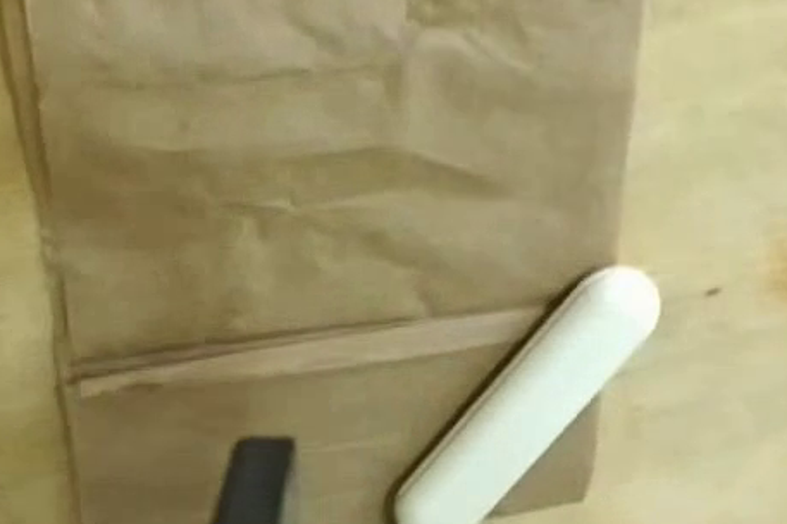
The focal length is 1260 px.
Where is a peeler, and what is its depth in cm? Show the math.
Position in the image: (526, 411)
Endpoints: (444, 432), (513, 492)
Apparent span = √((513 − 444)² + (492 − 432)²) = 91 px
Real span ≈ 3.1 cm
Depth = focal length × real span / apparent span = 1260 × 3.1 / 91 = 42.9 cm
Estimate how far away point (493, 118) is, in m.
0.35
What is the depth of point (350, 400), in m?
0.39
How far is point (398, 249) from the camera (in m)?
0.36
